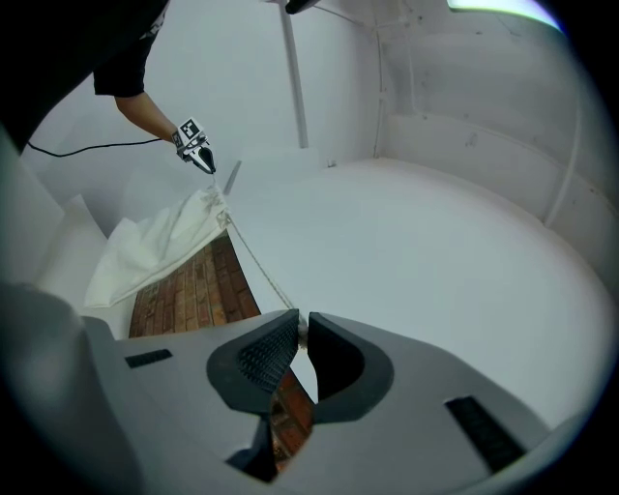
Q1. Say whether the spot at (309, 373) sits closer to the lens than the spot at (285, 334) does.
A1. no

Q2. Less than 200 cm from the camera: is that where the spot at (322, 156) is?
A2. yes

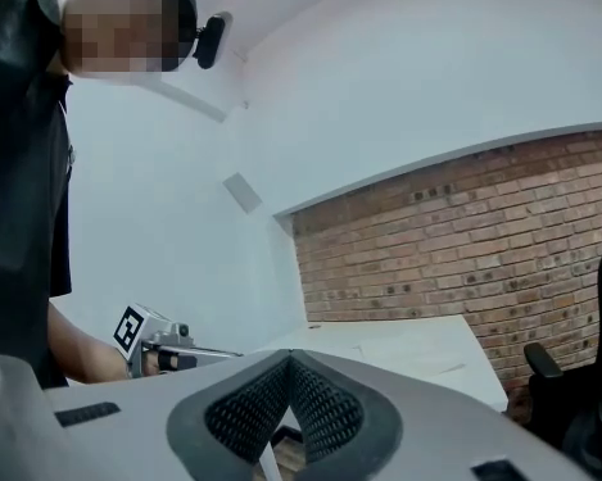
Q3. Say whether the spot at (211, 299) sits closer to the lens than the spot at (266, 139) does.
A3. yes

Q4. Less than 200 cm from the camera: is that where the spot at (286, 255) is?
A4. yes

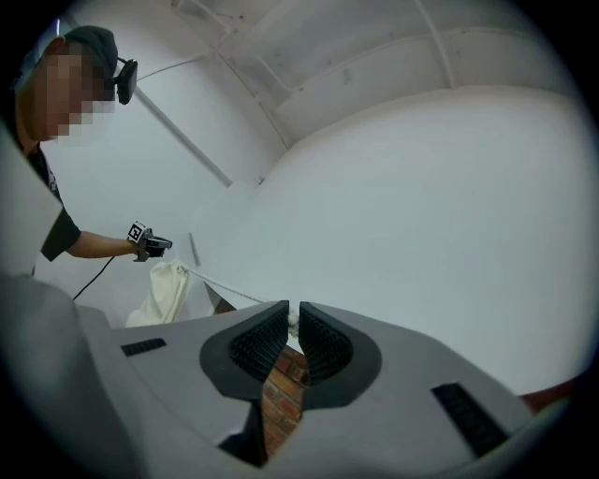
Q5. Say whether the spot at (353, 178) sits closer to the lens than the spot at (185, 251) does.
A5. yes

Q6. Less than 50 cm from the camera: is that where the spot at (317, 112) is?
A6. no

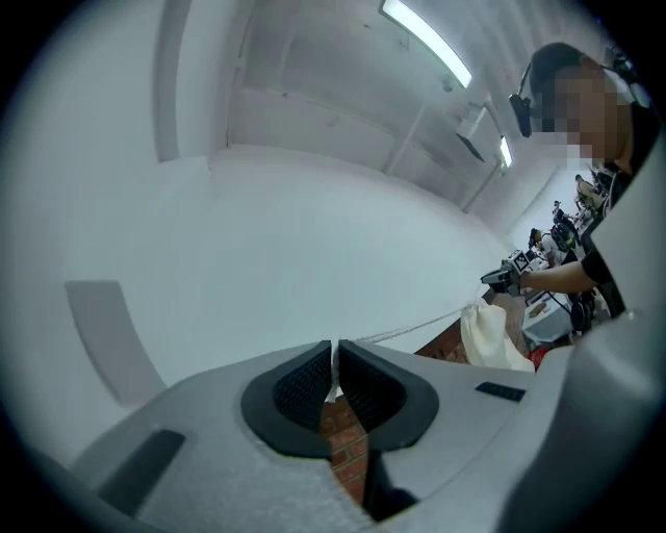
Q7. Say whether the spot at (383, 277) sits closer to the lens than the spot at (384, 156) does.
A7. yes

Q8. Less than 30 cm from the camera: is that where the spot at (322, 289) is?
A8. no

